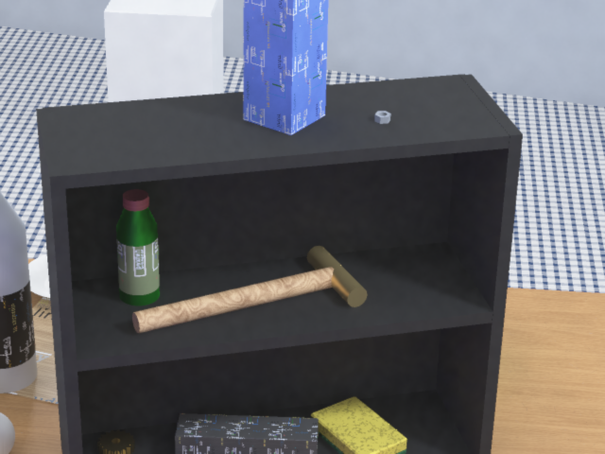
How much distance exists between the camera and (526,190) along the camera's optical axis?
4246mm

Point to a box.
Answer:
(245, 434)

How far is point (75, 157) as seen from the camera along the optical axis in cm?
159.7

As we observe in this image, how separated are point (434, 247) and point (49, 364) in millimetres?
582

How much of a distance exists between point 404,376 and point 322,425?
6.01 inches

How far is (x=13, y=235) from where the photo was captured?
1.935 meters

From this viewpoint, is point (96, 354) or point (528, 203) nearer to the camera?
point (96, 354)

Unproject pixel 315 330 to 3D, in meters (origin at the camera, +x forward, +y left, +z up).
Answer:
(1.734, -0.015, -0.121)

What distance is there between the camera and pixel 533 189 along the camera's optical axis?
4252mm

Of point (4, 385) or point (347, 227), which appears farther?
point (4, 385)

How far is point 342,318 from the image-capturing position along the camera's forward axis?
5.771 ft

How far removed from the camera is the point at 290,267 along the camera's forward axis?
1861 millimetres

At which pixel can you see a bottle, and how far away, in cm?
[137,251], 173.7 cm

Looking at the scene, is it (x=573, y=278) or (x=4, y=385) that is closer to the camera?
(x=4, y=385)

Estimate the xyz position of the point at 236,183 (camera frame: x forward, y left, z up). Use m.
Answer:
(1.810, 0.080, 0.052)

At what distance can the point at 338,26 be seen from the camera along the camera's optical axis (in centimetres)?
490.1

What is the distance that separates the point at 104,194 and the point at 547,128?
3.024 m

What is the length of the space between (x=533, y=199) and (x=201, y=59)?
106.6cm

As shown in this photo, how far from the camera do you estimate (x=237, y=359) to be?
1.936 metres
